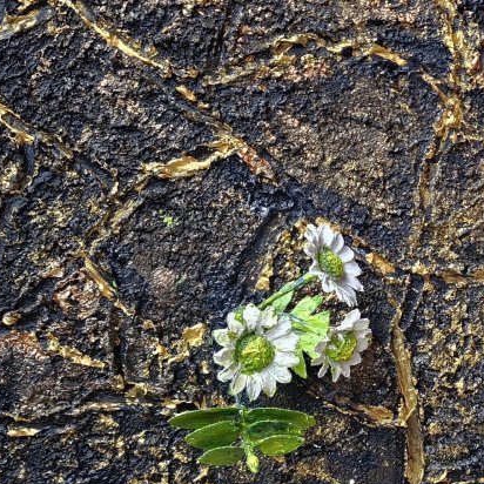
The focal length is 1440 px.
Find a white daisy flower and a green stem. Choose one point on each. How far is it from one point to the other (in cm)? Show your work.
White daisy flower: pixel (255, 351), depth ~ 51.4 cm
Green stem: pixel (288, 289), depth ~ 52.3 cm
Difference across the image ~ 2.5 cm
Depth difference = 52.3 - 51.4 = 0.9 cm
Total distance = sqrt(difference across the image**2 + depth difference**2) = sqrt(2.5**2 + 0.9**2) = 2.7 cm
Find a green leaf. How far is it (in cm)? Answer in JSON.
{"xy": [203, 417], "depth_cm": 52.9}
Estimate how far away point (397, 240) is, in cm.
57.3
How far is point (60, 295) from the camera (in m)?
0.562
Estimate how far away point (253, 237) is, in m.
0.569
